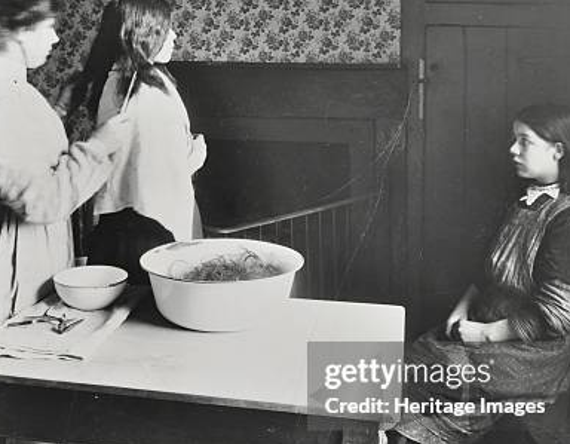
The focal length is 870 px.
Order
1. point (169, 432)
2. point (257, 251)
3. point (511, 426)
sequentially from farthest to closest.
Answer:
point (511, 426) > point (257, 251) > point (169, 432)

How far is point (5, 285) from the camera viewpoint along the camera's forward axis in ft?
5.01

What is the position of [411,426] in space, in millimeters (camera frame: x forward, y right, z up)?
(1942, 282, -455)

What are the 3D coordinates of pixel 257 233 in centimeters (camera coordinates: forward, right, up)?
(173, -5, -2)

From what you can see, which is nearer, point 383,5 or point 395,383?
point 395,383

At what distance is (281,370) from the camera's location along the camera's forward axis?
1294mm

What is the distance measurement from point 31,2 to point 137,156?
0.33 meters

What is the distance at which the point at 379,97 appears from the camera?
1785 millimetres

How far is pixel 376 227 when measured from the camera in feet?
5.83

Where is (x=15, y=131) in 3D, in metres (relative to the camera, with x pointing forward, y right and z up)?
(1.49, -0.46, 0.16)

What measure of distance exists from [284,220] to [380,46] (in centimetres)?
39

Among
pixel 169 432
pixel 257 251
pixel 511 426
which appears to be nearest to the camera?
pixel 169 432

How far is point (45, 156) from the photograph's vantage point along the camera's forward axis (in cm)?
154

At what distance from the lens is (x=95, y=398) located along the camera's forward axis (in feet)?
4.21

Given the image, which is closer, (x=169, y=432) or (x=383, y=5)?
(x=169, y=432)

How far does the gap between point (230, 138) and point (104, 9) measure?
1.15 feet

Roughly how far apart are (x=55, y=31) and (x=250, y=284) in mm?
624

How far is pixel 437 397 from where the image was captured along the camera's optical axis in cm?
195

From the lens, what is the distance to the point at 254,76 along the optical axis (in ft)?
5.76

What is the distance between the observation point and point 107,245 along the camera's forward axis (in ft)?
5.33

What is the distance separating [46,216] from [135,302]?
0.22 m

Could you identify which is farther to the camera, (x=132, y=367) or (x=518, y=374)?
(x=518, y=374)

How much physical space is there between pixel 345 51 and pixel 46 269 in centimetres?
72
